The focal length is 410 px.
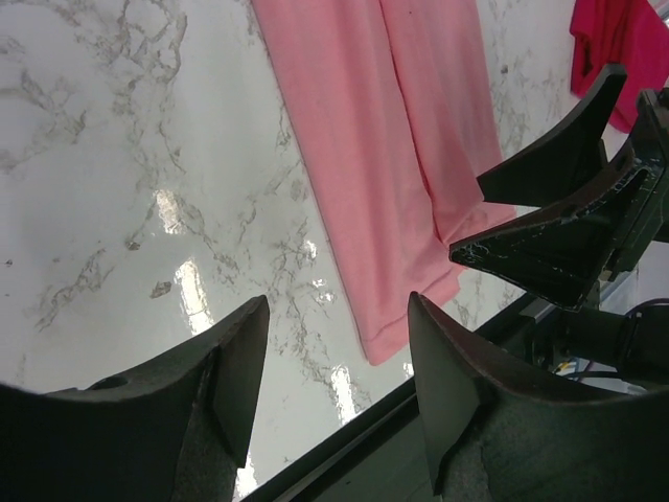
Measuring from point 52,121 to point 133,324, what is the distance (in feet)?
0.30

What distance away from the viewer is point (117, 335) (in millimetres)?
186

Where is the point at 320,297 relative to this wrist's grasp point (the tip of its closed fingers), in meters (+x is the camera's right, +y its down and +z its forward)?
(-0.011, 0.010, 0.111)

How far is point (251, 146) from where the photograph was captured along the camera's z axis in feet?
0.71

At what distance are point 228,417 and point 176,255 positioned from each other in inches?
4.77

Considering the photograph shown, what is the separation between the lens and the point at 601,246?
0.698ft

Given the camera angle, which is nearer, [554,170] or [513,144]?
[554,170]

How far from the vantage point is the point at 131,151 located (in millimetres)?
180

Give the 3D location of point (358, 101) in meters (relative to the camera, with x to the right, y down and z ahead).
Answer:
(0.011, -0.096, 0.259)

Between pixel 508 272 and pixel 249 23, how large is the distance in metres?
0.20

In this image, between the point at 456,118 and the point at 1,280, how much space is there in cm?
29.9

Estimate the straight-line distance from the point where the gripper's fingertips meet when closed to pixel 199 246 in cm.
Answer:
9.2

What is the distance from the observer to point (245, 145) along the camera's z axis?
215mm

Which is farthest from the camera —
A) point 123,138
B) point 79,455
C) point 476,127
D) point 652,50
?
point 652,50

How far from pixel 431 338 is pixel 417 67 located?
9.25 inches

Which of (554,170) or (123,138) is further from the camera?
(554,170)

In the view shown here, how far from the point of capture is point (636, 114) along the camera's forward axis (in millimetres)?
478

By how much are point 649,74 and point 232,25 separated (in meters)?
0.46

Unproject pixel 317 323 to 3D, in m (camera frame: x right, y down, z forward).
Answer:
(-0.015, 0.045, 0.261)

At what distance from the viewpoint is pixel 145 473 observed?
0.06 metres

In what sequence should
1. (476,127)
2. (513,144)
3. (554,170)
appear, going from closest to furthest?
(554,170)
(476,127)
(513,144)

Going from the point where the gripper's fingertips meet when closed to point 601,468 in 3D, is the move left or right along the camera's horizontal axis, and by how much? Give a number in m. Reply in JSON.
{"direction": "right", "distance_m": 0.030}

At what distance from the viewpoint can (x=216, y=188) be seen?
20.8 centimetres

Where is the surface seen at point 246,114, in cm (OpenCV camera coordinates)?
(-4.9, -7.2, 21.2)

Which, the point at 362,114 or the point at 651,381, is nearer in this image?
the point at 362,114

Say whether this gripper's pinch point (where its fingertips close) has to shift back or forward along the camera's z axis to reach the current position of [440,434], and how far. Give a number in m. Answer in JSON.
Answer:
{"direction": "back", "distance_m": 0.048}

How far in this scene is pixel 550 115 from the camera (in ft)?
1.42
